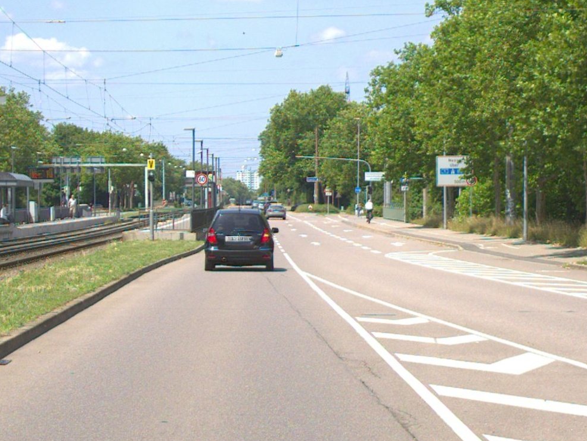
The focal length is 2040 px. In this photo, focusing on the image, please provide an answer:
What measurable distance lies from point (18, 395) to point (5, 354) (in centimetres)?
307

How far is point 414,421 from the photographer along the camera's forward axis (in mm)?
15006

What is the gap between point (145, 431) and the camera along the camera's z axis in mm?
14166

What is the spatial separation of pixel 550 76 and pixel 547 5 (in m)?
5.94

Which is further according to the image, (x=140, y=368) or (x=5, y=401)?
(x=140, y=368)

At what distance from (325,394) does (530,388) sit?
2.03 metres

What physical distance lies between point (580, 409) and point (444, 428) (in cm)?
199

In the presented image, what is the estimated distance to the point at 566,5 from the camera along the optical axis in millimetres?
67794

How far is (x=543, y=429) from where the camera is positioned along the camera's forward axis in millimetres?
14582

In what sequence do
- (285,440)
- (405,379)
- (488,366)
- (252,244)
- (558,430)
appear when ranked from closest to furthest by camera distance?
(285,440), (558,430), (405,379), (488,366), (252,244)

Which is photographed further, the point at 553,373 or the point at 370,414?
the point at 553,373

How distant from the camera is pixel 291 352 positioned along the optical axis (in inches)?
863

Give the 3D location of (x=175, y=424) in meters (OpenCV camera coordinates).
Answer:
(-0.85, 1.46, 14.68)

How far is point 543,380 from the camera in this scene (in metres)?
18.8

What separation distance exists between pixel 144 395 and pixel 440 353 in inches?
237

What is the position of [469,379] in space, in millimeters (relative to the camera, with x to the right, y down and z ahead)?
(1634, 1464, 18930)

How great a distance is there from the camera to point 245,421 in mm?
14876

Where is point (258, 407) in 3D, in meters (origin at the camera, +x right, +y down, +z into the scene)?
(-0.27, 1.45, 15.93)

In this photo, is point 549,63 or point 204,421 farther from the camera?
point 549,63

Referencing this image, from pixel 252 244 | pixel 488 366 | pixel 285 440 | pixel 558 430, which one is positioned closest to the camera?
pixel 285 440

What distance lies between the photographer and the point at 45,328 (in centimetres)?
2359

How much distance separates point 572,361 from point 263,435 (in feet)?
26.8

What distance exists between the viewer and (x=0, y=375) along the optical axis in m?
18.7
